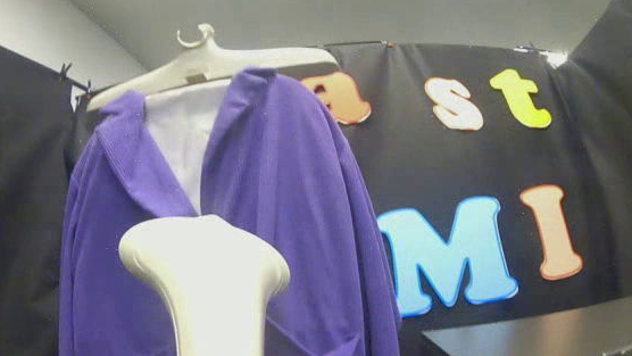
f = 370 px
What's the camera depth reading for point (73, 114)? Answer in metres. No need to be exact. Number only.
1.13

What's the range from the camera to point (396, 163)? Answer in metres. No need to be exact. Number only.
1.03

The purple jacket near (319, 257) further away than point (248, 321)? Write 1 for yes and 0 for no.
1

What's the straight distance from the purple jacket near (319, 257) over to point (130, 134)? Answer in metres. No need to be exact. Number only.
0.28

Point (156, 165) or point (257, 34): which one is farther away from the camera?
point (257, 34)

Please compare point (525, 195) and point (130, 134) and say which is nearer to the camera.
point (130, 134)

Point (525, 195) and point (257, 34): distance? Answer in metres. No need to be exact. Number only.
2.32

